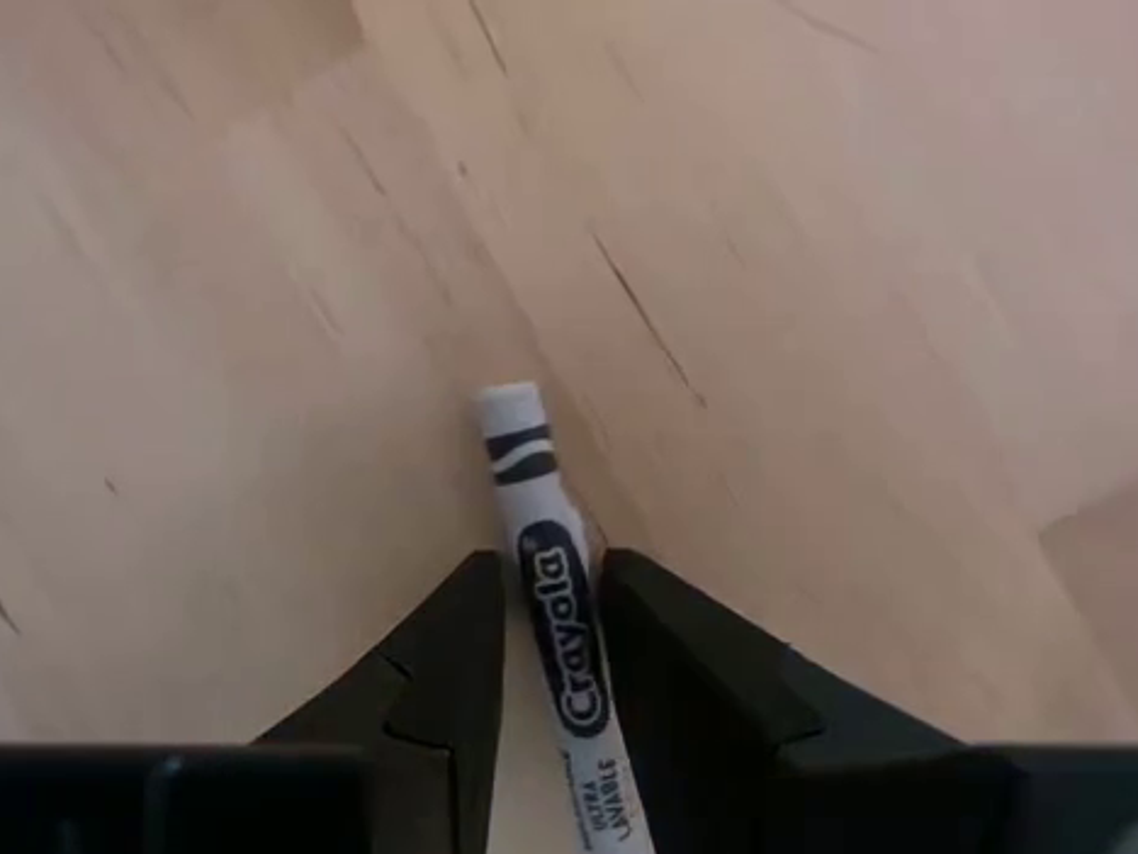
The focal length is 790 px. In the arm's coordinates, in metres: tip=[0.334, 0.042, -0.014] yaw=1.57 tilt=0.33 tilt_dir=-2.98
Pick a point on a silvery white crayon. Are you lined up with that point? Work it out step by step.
Silvery white crayon: pixel (550, 551)
Going straight down, the gripper lands at: (567, 576)
Offset right in the image ≈ -0.002 m
Offset up in the image ≈ 0.006 m
Image right, in the arm's axes = (cos(yaw), sin(yaw)) = (cos(1.57), sin(1.57)) = (0.001, 1.000)
Image up, in the arm's axes = (-sin(yaw), cos(yaw)) = (-1.000, 0.001)
Move = offset right × image right + offset up × image up = -0.002 × (0.001, 1.000) + 0.006 × (-1.000, 0.001) = (-0.006, -0.002) m
New position = tip + move = (0.334, 0.042) + (-0.006, -0.002) = (0.328, 0.040) m
Distance to move = √((-0.006)² + (-0.002)²) = 0.006 m
Lined up (within 0.02 m)? 0.006 < 0.02, so yes
